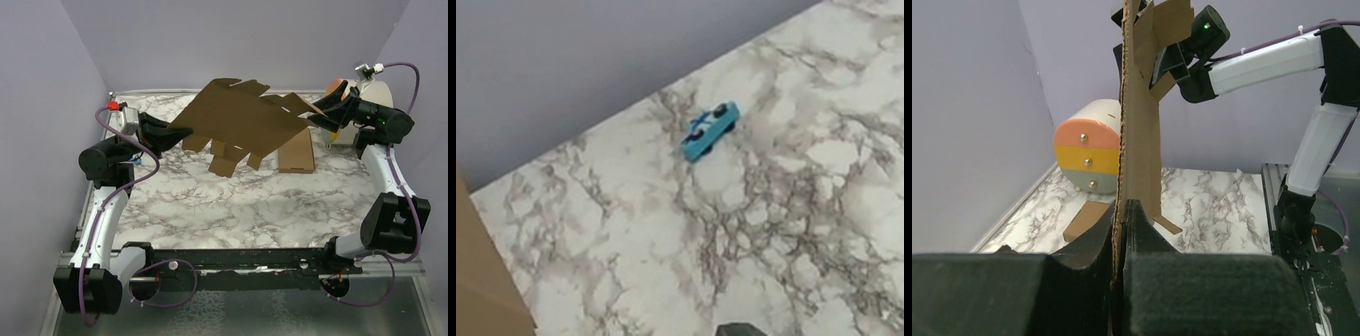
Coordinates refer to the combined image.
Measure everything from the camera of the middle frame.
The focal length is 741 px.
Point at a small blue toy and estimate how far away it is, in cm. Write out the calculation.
Pixel: (708, 130)
Endpoints: (683, 152), (733, 102)
Size in the image = sqrt((733 - 683)^2 + (152 - 102)^2) = 71 px
Actual size: about 8.0 cm
Depth = focal length * actual size / size in the image = 741 * 8.0 / 71 = 83.5 cm
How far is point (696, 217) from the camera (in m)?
0.743
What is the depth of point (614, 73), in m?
0.954
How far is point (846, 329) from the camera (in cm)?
57.7
